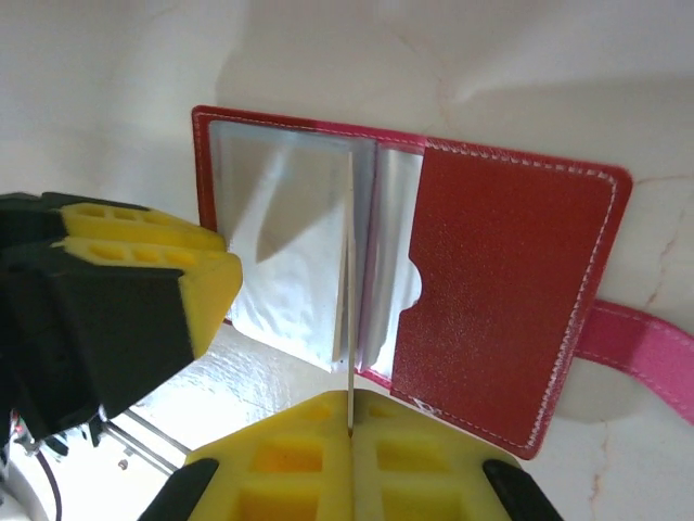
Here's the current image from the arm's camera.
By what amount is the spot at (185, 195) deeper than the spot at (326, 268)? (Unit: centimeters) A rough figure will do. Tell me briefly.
I'd say 4 cm.
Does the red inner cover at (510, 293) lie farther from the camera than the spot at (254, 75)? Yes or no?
No.
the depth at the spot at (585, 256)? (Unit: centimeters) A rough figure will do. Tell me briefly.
Roughly 12 cm from the viewpoint.
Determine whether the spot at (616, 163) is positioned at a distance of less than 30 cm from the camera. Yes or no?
Yes.
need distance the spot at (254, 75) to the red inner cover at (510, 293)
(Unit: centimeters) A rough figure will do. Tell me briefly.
About 12 cm apart.
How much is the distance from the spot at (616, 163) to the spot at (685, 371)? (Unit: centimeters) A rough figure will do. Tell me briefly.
That's roughly 6 cm.
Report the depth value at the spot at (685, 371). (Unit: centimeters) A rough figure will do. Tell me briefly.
About 12 cm.
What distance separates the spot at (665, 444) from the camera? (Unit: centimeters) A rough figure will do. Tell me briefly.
Somewhere near 13 cm.
